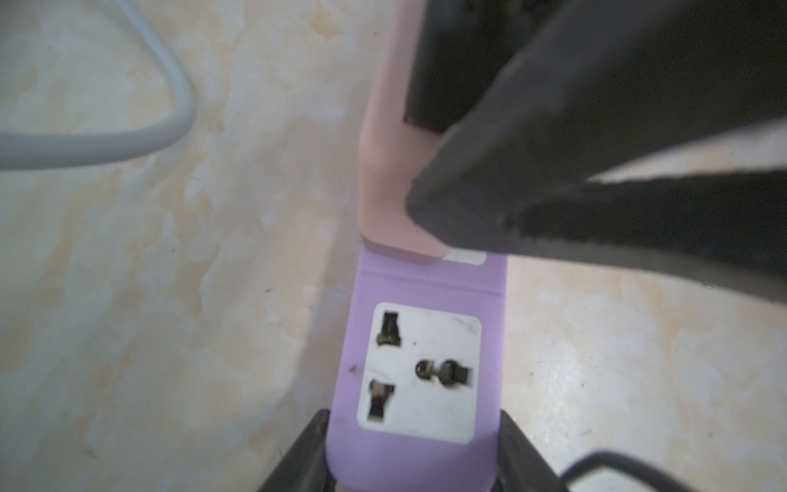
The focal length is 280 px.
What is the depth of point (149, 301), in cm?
10.4
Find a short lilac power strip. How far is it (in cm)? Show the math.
Location: (413, 427)
Opposite edges: (339, 368), (501, 375)
Span in the image = √((501 - 339)² + (375 - 368)²) = 162 px
Physical span ≈ 4.4 cm
Depth = focal length × physical span / span in the image = 280 × 4.4 / 162 = 7.6 cm
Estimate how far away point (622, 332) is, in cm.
11.1
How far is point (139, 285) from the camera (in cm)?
10.5
